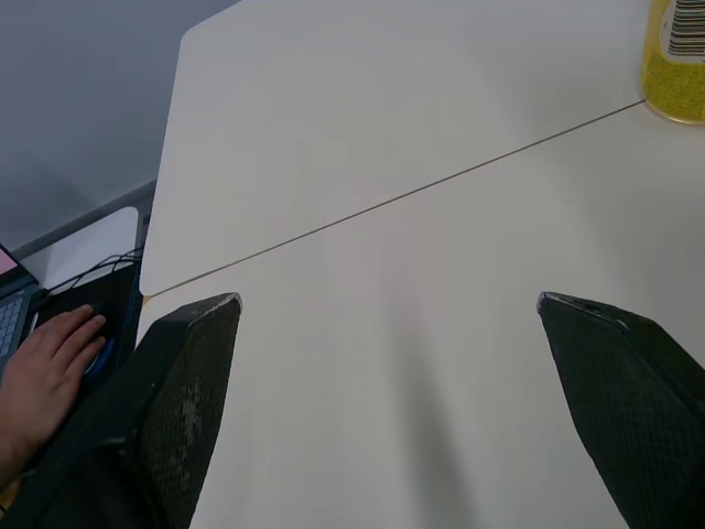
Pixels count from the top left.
**Question:** Checking: how far is pixel x=99, y=326 from pixel x=650, y=30? (Unit: m) Round it.
**Answer:** ~0.61 metres

**Question:** Checking: how far is pixel x=653, y=435 from pixel x=414, y=478? (Unit: m) Round it.
**Answer:** ~0.15 metres

**Question:** Checking: how far is pixel x=567, y=280 from pixel x=402, y=434? (Unit: m) Round it.
**Answer:** ~0.11 metres

**Question:** Depth to pixel x=567, y=280, please. (Unit: m) Round it.
**Answer:** ~0.22 metres

**Question:** Quick one: depth of pixel x=398, y=267? (Unit: m) Round it.
**Answer:** ~0.26 metres

**Question:** How much more remote from the camera is pixel x=650, y=30 than pixel x=653, y=435? (Unit: m) Round it.
**Answer:** ~0.17 metres

